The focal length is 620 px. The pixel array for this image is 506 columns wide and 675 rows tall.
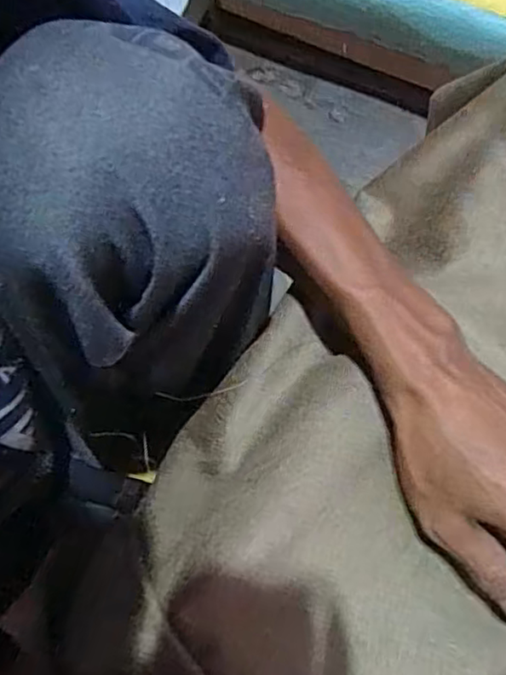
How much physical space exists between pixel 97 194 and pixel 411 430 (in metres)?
0.190

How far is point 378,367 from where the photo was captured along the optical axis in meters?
0.317

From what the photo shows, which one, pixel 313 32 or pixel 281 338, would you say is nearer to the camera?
pixel 281 338

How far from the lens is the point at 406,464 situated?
31.3 centimetres

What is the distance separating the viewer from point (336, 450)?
309mm

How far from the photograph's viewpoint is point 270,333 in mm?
368

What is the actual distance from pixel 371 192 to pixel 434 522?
224 mm

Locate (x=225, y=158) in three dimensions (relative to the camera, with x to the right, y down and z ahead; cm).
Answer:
(-1.0, -6.7, 22.4)

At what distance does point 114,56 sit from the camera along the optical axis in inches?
8.40

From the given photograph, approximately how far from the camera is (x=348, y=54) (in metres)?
1.059

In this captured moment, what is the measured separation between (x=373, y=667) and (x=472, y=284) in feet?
0.715

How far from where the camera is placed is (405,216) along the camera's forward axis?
1.338 feet

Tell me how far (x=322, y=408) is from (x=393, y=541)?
0.074 meters

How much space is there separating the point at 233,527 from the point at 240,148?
15.2cm

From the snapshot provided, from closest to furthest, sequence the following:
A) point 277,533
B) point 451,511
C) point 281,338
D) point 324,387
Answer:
point 277,533
point 451,511
point 324,387
point 281,338

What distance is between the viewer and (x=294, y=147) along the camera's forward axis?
0.331 meters

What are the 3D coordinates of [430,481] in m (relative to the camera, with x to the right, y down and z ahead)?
(0.086, 0.067, 0.304)

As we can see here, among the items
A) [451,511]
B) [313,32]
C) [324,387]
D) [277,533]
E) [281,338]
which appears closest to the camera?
[277,533]

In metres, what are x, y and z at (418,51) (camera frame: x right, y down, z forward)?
(0.276, -0.477, 0.958)

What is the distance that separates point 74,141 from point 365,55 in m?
0.988

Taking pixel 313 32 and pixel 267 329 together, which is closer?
pixel 267 329

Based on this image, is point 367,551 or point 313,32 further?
point 313,32

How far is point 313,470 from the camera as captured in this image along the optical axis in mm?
297
